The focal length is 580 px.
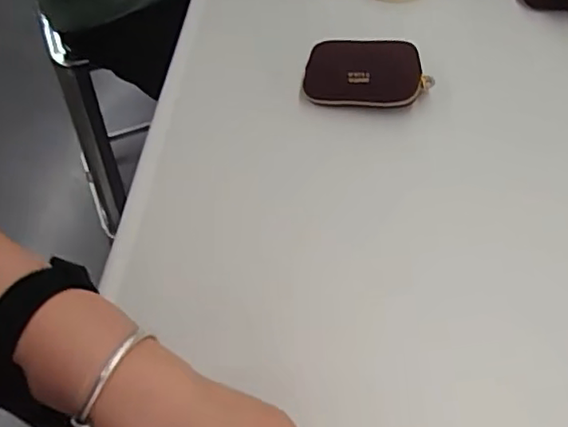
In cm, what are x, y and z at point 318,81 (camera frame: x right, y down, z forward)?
(3.8, -13.4, 58.1)

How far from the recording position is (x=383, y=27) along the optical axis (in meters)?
0.751

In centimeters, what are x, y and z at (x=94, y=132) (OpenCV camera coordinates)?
(-36.2, -16.8, 124.3)

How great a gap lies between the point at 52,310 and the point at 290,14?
1.864 feet

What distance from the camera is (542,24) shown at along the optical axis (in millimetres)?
684

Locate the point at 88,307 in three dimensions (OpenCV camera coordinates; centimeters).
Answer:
(-9.2, 4.4, 31.7)

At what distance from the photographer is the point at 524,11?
67.9 centimetres

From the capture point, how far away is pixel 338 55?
0.595 metres

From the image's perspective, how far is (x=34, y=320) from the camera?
308 mm

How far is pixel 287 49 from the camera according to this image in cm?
79.5

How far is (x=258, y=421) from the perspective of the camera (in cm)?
29.1

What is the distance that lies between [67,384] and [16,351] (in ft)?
0.095

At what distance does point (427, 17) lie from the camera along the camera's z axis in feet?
2.385

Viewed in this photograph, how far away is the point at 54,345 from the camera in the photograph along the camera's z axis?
0.305 meters

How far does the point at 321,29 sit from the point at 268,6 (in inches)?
3.02
